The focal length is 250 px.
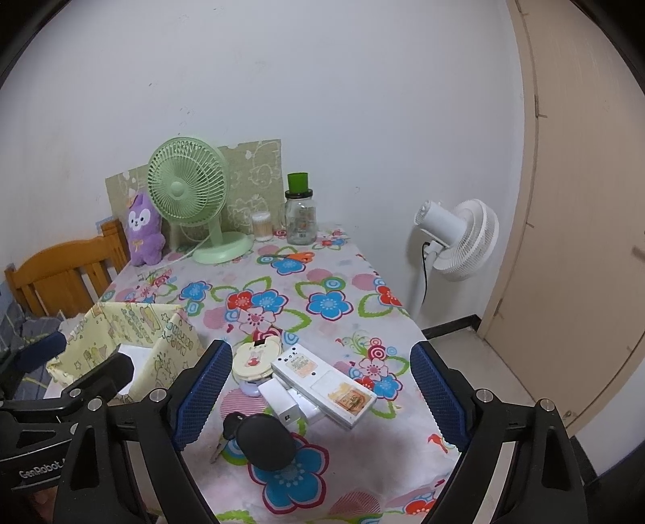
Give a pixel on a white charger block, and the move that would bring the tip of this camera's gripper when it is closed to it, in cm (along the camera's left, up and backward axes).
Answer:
[282,401], offset (4.1, -9.6, -10.7)

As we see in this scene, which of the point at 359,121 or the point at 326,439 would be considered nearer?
the point at 326,439

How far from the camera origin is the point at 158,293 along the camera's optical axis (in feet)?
1.580

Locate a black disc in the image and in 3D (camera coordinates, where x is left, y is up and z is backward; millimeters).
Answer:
[266, 441], at (55, -171, -210)

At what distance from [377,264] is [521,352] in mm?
920

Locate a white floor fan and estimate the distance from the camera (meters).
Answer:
(460, 238), 0.676 meters

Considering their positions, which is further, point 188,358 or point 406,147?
point 406,147

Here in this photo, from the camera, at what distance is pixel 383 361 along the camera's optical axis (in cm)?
32.0

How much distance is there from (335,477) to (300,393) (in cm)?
10.3

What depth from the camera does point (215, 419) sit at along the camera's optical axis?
24.5 centimetres

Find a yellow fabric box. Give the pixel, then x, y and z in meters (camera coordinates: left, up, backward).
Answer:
(137, 327), at (0.277, -0.077, -0.296)

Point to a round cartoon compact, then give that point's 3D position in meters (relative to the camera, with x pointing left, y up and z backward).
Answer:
[256,359], at (0.084, -0.109, -0.307)

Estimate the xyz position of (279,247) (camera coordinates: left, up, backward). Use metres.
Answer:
(0.107, 0.077, -0.648)

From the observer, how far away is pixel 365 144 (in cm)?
68.0

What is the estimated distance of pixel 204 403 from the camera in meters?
0.080

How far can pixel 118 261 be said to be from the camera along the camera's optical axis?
62.9 cm

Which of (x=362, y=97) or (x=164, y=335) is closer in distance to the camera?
(x=164, y=335)

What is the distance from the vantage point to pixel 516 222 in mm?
877

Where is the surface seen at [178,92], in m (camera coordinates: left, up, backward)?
(0.404, 0.524, -0.473)

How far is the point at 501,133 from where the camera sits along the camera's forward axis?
2.306 feet

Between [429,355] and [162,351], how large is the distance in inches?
10.31

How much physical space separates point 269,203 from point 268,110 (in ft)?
0.938
